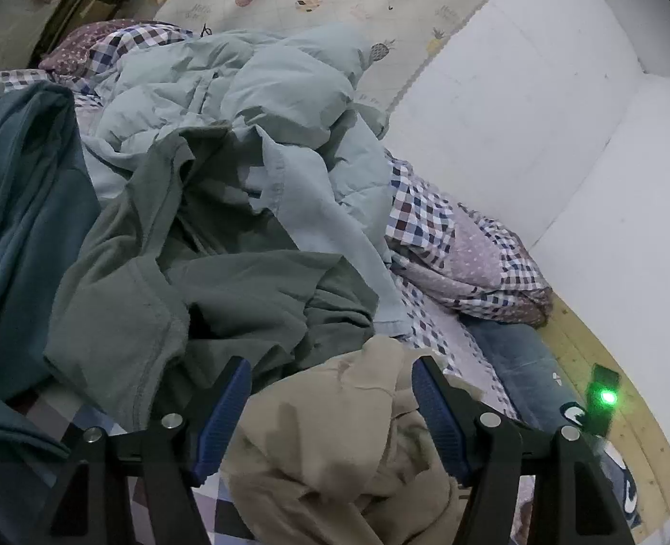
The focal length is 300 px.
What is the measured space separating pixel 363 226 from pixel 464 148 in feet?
3.23

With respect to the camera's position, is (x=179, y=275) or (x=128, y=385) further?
(x=179, y=275)

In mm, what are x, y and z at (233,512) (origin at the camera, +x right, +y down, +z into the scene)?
(-61, 144, 126)

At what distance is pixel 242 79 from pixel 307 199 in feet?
0.83

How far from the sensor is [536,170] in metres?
1.16

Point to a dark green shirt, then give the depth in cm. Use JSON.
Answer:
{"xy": [221, 288], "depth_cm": 18.7}

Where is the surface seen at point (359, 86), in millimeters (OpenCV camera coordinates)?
(96, -714, 964)

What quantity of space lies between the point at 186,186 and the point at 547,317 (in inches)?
51.23

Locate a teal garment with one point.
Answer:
[9, 202]

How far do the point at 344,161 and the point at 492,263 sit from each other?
2.124 ft

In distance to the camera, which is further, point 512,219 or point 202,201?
point 512,219

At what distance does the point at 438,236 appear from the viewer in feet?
2.48

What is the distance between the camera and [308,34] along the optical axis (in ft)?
1.36

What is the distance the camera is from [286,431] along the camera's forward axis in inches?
5.80

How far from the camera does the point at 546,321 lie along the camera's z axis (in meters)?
1.02

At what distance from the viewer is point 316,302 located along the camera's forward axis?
0.27 metres

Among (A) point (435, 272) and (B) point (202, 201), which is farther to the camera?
(A) point (435, 272)

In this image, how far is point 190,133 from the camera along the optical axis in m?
0.21

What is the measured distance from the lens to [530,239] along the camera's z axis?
4.393ft
